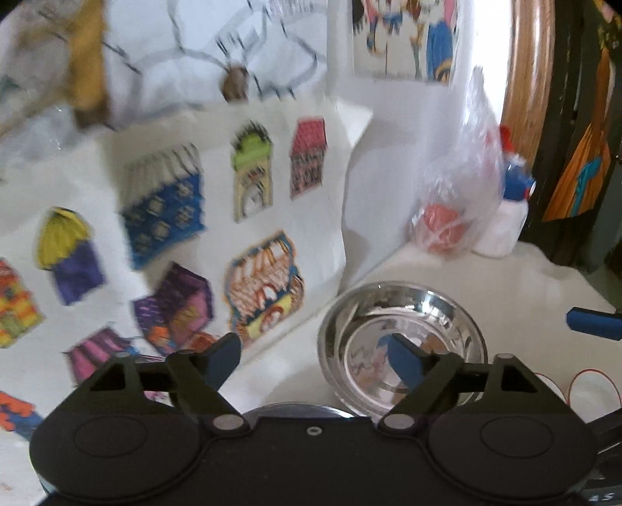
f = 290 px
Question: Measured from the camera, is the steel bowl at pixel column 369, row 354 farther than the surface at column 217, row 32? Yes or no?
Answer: Yes.

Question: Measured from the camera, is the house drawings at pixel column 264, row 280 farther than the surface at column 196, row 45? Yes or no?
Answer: Yes.

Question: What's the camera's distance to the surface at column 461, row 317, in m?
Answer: 0.275 m.

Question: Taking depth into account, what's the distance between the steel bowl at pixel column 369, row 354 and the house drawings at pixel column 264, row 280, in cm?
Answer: 11.8 cm.

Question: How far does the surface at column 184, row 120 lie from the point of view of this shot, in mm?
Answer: 131 mm.

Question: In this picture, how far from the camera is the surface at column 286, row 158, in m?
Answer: 0.199 m.

